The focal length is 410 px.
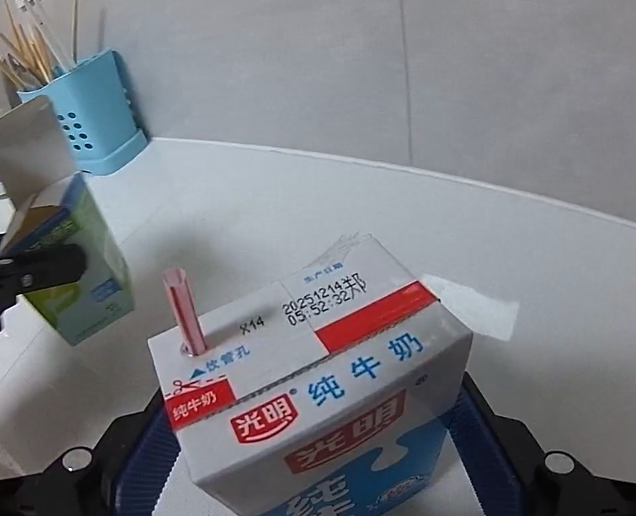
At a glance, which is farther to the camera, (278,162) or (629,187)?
(278,162)

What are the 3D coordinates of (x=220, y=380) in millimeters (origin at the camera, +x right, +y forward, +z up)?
(-20, 80, -25)

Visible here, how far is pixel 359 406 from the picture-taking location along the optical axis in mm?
74

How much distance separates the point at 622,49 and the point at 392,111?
179 millimetres

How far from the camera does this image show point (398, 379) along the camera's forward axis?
76 millimetres

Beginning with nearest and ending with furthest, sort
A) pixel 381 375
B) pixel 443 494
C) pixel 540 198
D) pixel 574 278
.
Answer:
pixel 381 375
pixel 443 494
pixel 574 278
pixel 540 198

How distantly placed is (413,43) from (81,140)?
1.234 feet

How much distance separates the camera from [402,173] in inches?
12.99

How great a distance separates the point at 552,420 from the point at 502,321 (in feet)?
0.214

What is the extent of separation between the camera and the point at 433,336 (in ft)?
0.268

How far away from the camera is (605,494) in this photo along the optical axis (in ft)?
0.195

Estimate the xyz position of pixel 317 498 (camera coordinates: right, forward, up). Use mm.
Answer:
(0, 96, -64)

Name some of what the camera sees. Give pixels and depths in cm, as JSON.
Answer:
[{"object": "straw-pierced milk carton", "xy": [313, 406], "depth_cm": 7.4}]

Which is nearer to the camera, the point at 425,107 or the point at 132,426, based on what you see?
the point at 132,426

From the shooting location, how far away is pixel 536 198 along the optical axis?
0.282 m

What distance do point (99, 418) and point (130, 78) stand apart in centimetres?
38.0

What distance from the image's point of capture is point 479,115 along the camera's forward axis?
26.6cm

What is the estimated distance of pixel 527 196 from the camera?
0.286 meters
